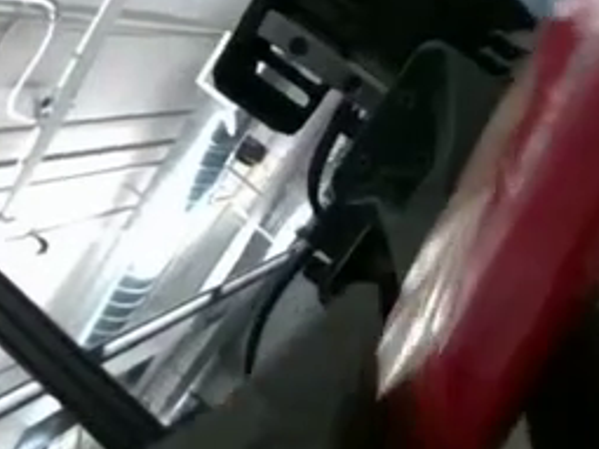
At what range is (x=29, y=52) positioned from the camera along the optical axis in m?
3.32

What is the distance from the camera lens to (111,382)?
0.62m

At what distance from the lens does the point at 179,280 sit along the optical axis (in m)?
4.81

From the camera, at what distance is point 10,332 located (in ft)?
2.04

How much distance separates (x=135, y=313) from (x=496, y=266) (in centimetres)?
466.2

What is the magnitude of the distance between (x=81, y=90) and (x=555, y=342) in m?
3.76

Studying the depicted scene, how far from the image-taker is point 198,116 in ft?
14.77

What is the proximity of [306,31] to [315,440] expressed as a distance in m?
0.19

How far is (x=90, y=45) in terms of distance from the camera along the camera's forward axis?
11.395 ft

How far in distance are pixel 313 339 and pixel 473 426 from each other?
0.02 meters

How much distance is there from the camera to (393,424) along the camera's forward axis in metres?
0.09

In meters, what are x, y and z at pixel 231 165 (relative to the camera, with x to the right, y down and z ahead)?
(-0.396, -0.354, 4.593)

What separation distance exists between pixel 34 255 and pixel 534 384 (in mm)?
4271

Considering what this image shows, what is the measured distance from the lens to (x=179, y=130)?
14.955 ft

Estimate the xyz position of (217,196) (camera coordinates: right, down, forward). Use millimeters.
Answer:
(-482, -173, 4632)

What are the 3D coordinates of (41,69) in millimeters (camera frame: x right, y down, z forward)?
(-1133, -688, 3434)

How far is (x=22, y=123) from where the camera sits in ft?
11.66
